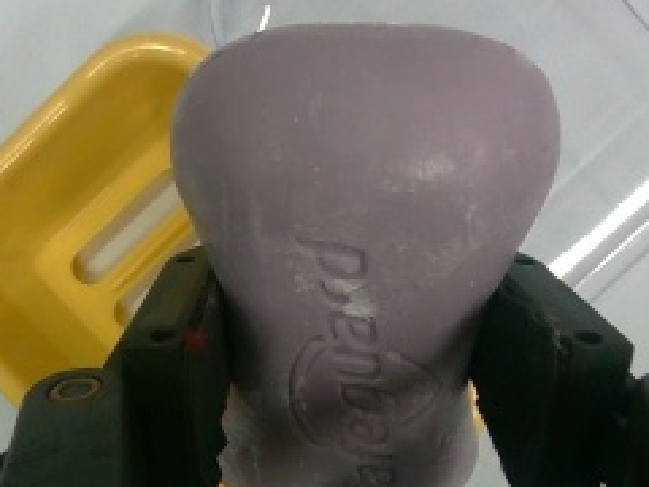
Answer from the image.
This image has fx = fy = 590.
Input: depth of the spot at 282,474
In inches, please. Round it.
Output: 3
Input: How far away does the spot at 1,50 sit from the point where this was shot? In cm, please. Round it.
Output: 17
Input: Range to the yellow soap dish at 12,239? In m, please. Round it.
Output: 0.15
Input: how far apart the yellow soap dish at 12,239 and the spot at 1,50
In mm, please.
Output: 57
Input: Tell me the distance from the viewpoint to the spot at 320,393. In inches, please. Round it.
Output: 3
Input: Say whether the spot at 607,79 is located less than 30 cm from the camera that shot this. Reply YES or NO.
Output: YES
